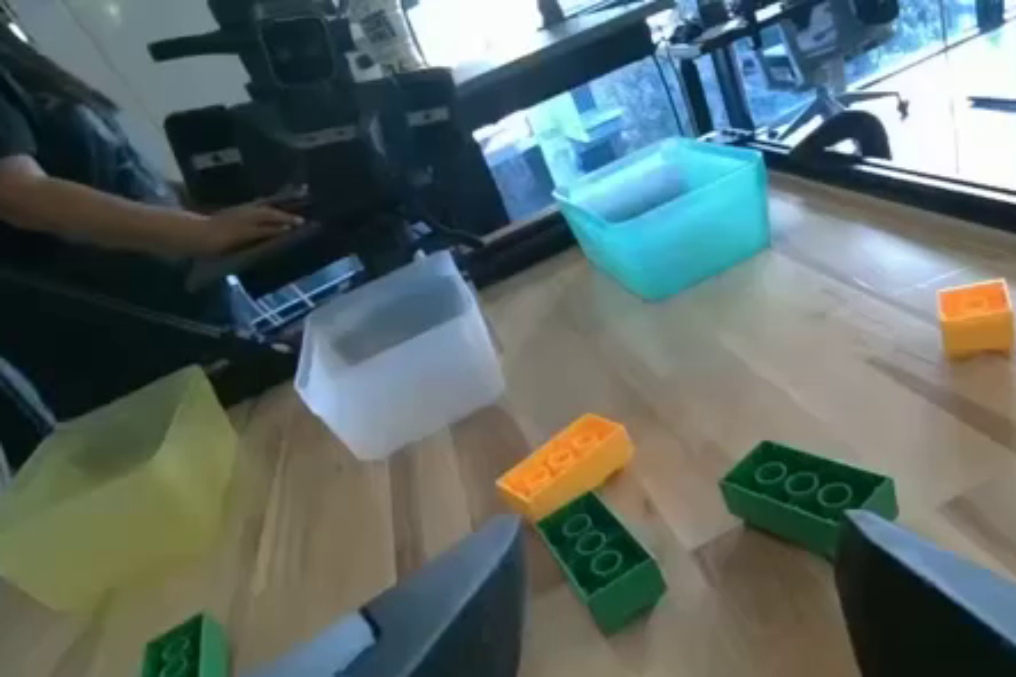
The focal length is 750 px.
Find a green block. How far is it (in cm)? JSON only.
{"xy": [792, 489], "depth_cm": 30.1}
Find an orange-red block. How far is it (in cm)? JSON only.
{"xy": [975, 308], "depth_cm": 35.6}
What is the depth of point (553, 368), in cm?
52.0
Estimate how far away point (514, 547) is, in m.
0.094
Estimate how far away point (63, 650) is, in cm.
43.1
